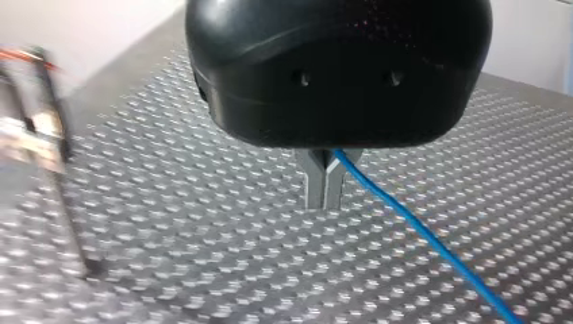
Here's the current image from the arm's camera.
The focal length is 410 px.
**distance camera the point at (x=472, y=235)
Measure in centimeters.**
I'd estimate 37.6 cm.

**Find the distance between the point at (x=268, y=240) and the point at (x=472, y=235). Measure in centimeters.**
Roughly 18.9 cm.

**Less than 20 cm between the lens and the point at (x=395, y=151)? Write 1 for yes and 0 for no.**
0

